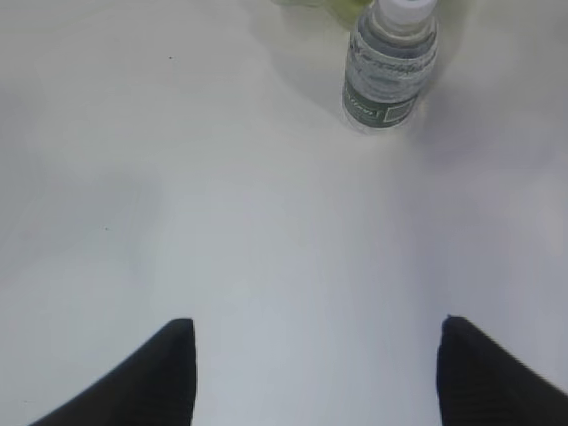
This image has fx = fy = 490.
Getting the TCP in line with the bottle at (390, 62) takes 5 centimetres to the right and 6 centimetres up.
To be level with the bottle at (390, 62), the gripper must still advance 22 centimetres.
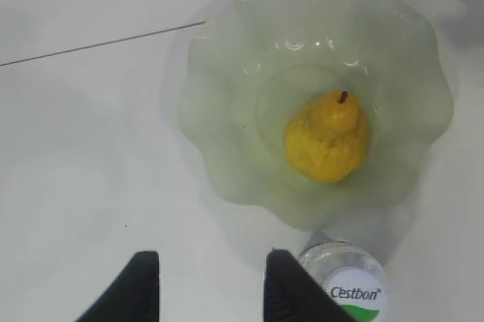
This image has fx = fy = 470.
Getting the TCP in line with the bottle cap at (354, 294) takes 7 centimetres to the right and 7 centimetres down.
To be level with the pear at (327, 137), the gripper must still advance 25 centimetres.
